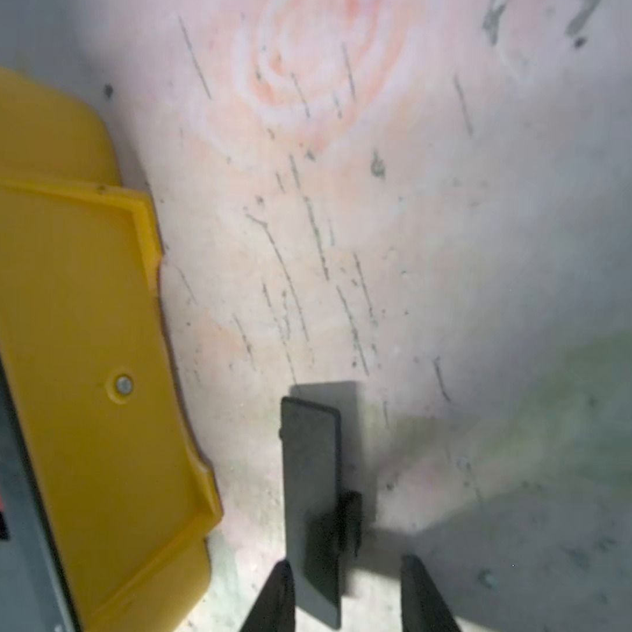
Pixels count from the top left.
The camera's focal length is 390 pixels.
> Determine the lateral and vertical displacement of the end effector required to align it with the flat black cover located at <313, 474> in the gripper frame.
0.3 inches to the left / 0.8 inches up
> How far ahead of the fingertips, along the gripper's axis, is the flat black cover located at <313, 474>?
0.4 inches
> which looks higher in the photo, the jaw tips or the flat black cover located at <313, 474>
the flat black cover located at <313, 474>
